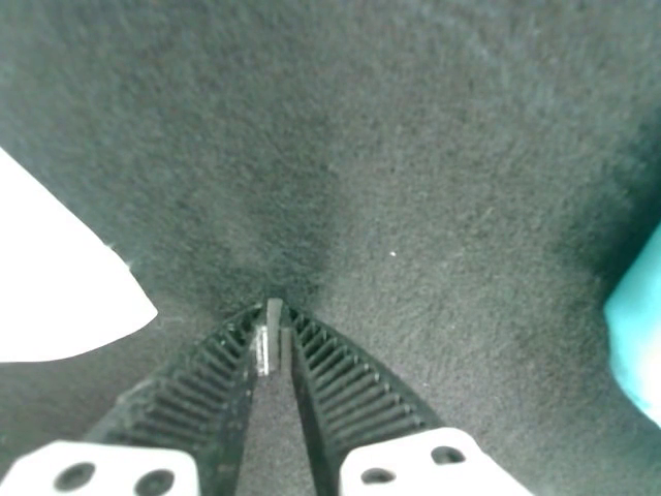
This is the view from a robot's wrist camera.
Input: The surface at (262, 335) to the surface at (80, 279), how far? Tell me briefly.
Output: approx 0.059 m
Input: The surface at (239, 17) to the surface at (230, 61), how far? Tell me briefly.
Output: approx 0.011 m
Input: The surface at (194, 188) to the surface at (562, 368), how far? Tell me briefly.
Output: approx 0.143 m
Input: Which sits in front relative to the camera, the surface at (239, 17) or the surface at (54, 272)? Answer in a sentence.
Output: The surface at (239, 17) is closest.
